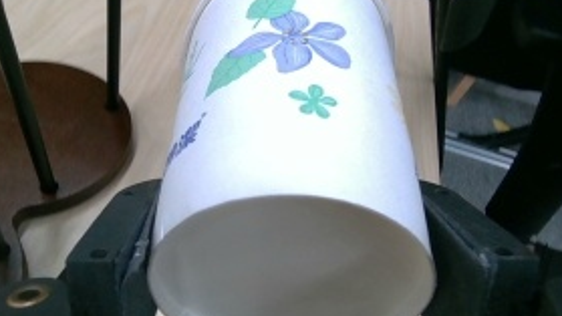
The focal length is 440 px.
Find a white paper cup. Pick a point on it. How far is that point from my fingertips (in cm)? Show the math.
Where the fingertips would meet: at (277, 212), depth: about 11.4 cm
White paper cup: at (291, 274), depth: about 7.1 cm
Forward = object depth - fingertip depth = 7.1 - 11.4 = -4.3 cm
Right of the fingertips: about -0.1 cm
Down from the fingertips: about 0.7 cm
Distance = sqrt(forward^2 + right^2 + down^2) = sqrt((-4.3)^2 + (-0.1)^2 + 0.7^2) = 4.4 cm
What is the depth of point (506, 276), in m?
0.06
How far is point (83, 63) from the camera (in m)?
0.29
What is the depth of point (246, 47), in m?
0.08
